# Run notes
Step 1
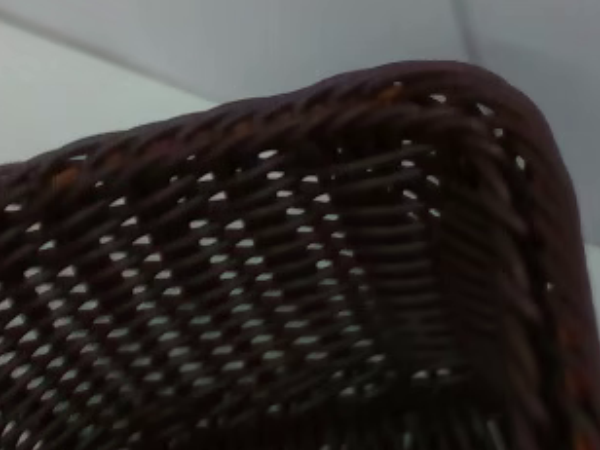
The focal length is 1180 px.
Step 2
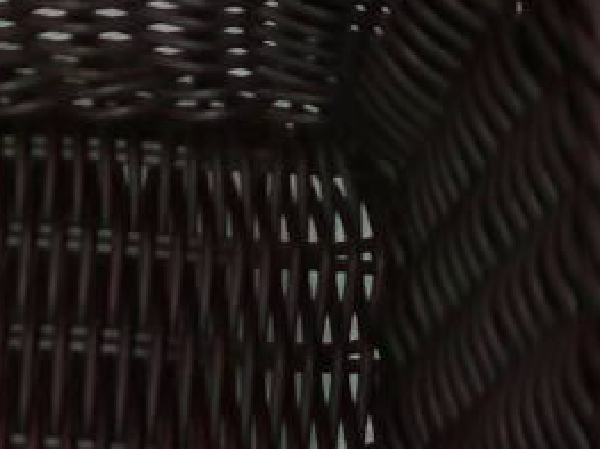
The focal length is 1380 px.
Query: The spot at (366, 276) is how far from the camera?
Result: Depth: 32.3 centimeters.
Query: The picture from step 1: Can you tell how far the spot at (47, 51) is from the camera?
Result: 47.5 centimeters from the camera.
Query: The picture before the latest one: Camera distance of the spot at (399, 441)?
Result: Roughly 34.4 centimeters from the viewpoint.
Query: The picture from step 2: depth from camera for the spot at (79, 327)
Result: Approximately 30.8 centimeters.
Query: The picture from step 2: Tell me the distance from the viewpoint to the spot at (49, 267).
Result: Roughly 31.3 centimeters.
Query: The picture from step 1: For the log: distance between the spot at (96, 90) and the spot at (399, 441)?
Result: It comes to 19.0 centimeters.
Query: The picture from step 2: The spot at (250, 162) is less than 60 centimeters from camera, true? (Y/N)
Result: Y.
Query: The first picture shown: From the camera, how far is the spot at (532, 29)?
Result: 27.8 centimeters or so.
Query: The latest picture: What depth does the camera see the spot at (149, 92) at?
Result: Estimated at 32.1 centimeters.
